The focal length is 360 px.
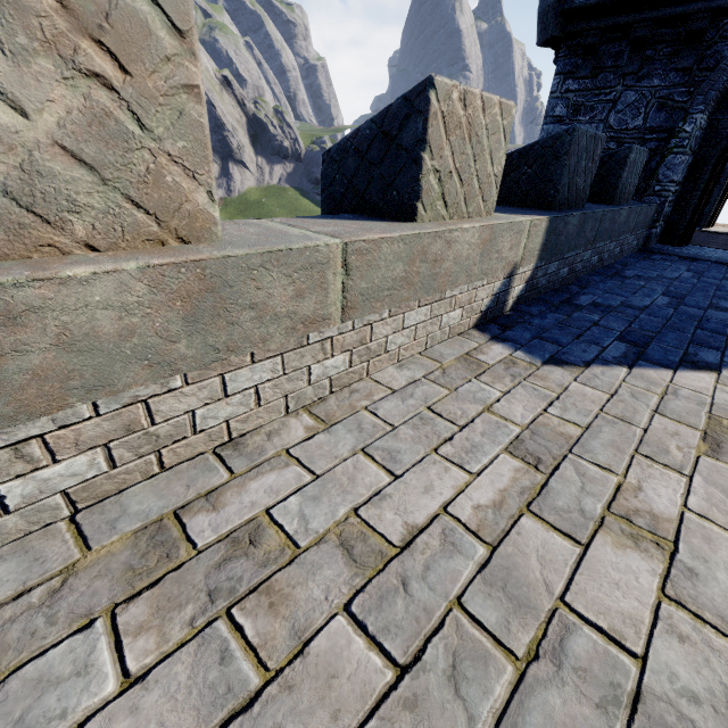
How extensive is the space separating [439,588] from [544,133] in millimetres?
12119

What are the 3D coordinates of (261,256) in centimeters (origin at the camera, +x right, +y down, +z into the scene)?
(-51, -53, 181)

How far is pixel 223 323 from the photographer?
1.80m

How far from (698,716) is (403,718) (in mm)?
932

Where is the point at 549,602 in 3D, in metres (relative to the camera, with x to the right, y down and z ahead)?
(0.73, 0.93, 1.42)

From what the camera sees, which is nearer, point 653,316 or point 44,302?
point 44,302

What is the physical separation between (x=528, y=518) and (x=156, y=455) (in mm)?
1864

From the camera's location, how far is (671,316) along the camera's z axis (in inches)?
180

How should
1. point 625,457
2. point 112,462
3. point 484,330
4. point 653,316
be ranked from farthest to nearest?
point 653,316, point 484,330, point 625,457, point 112,462

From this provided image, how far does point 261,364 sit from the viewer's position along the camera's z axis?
207cm

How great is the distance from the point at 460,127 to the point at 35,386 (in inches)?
127

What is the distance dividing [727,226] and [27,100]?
22.1 m

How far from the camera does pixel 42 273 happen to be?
4.22 ft

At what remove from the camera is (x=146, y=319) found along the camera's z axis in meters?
1.54

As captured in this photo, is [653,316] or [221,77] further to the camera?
[221,77]

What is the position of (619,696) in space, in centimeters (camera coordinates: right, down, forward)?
(81, 106, 116)

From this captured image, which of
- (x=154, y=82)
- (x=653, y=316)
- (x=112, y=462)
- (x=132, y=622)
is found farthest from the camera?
(x=653, y=316)

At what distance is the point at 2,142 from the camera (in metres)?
1.26

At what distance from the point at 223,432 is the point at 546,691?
69.9 inches

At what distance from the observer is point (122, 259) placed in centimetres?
149

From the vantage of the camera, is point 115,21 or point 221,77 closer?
point 115,21

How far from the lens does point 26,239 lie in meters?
1.39

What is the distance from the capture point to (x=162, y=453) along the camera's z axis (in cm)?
184
